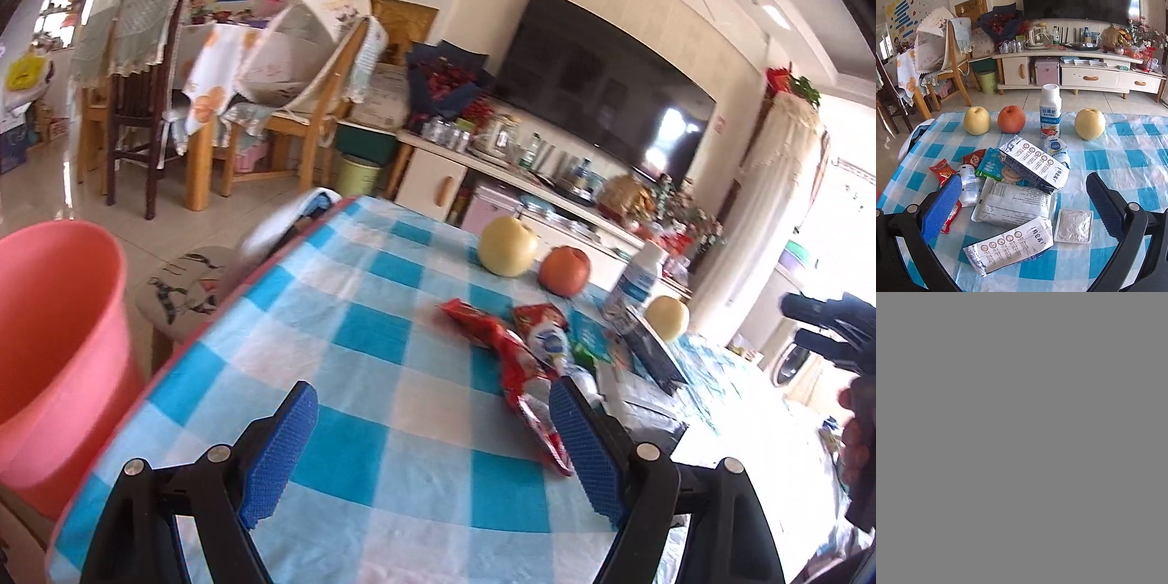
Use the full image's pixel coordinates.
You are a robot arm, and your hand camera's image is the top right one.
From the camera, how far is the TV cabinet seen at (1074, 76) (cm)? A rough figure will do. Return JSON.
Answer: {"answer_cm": 130}
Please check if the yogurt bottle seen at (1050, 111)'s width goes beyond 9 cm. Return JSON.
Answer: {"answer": false}
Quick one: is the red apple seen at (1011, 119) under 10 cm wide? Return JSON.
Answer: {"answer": true}
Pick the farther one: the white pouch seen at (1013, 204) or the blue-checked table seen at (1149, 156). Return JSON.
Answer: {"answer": "blue-checked table"}
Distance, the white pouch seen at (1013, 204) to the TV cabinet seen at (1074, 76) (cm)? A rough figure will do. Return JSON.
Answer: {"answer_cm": 131}
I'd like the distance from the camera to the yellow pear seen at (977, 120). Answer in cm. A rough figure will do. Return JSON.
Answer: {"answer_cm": 40}
